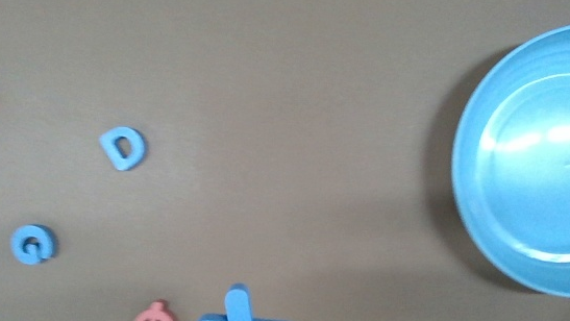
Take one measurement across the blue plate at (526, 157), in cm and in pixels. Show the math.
Actual span ≈ 17.6 cm
Edge pixels: (527, 42), (527, 286)
Apparent span = 286 - 42 = 244 px
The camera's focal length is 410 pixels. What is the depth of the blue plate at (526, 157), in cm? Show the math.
Distance from the camera = focal length × actual span / apparent span = 410 × 17.6 / 244 = 29.6 cm
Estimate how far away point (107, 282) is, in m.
0.331
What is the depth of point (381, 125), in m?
0.317
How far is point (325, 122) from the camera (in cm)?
31.7
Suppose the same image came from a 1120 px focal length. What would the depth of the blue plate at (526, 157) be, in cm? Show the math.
Distance from the camera = focal length × actual span / apparent span = 1120 × 17.6 / 244 = 80.8 cm
